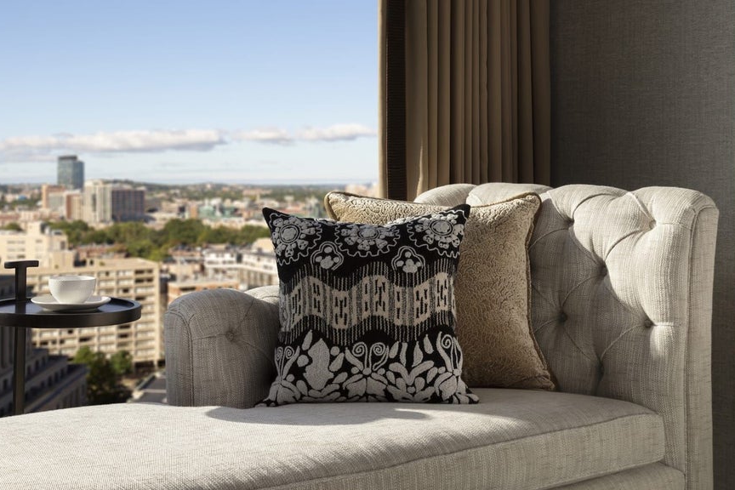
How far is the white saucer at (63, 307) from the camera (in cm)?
198.9
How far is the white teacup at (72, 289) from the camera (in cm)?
196.5
